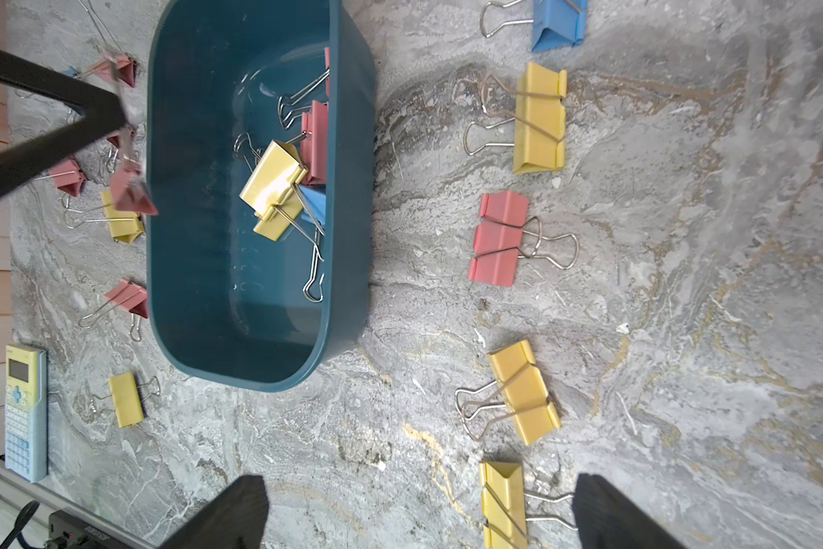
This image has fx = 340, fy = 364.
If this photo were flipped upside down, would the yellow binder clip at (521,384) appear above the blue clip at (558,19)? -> yes
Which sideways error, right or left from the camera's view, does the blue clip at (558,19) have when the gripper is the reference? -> right
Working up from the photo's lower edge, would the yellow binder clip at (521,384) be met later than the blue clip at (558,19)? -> no
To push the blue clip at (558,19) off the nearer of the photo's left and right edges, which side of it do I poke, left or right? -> left
